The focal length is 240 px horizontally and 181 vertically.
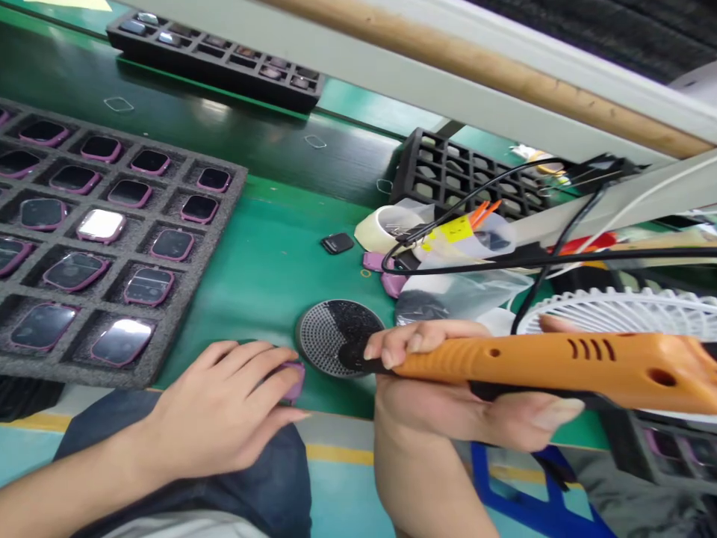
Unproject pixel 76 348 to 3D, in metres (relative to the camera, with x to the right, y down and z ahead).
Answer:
(-0.237, 0.096, 0.137)

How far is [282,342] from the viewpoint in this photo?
27.6 centimetres

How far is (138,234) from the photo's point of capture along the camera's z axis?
188mm

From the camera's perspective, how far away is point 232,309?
0.26 m

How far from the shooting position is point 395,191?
1.657 feet

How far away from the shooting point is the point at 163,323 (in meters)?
0.17

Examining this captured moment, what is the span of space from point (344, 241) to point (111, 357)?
331 mm

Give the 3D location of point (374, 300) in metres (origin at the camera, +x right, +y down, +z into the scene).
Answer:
(0.019, 0.060, 0.374)

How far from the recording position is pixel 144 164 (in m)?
0.22

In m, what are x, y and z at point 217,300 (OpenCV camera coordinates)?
(-0.164, 0.053, 0.251)

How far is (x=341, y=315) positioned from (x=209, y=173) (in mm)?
306

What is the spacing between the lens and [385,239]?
374 mm

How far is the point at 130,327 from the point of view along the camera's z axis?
0.16 m

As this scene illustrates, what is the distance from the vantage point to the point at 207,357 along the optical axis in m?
0.19
